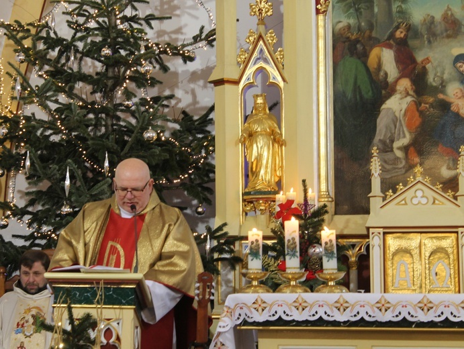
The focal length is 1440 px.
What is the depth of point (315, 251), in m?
10.758
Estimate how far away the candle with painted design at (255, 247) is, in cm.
898.3
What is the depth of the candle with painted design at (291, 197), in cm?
1226.8
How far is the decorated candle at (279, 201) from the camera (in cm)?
1224.3
